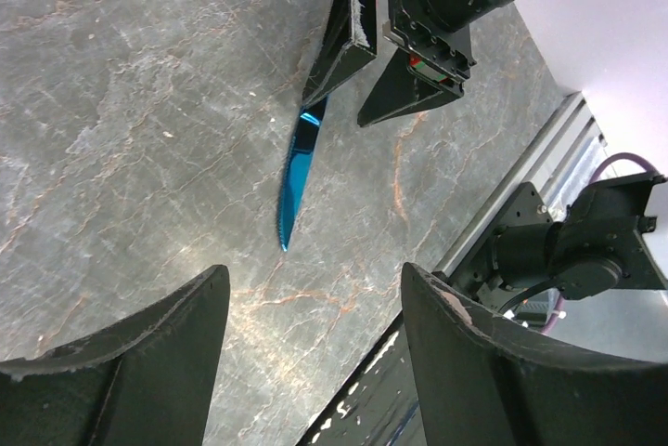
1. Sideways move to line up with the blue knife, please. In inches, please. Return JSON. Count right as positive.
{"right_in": -0.1}
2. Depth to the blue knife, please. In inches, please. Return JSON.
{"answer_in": 12.8}
